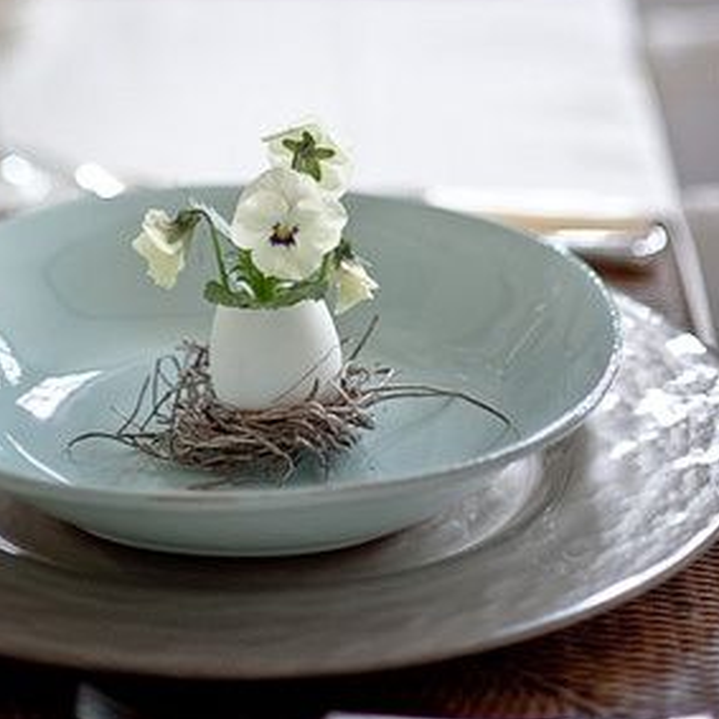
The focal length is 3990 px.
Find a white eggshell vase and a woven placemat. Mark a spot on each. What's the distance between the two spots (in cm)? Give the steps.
White eggshell vase: pixel (273, 354), depth ≈ 125.8 cm
Woven placemat: pixel (517, 679), depth ≈ 117.3 cm
Offset across the image ≈ 11.2 cm
Depth offset = 125.8 - 117.3 = 8.5 cm
Total distance = sqrt(offset across the image^2 + depth offset^2) = sqrt(11.2^2 + 8.5^2) = 14.1 cm
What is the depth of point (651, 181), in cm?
158.6
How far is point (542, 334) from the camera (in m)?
1.314
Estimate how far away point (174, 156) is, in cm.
164.6
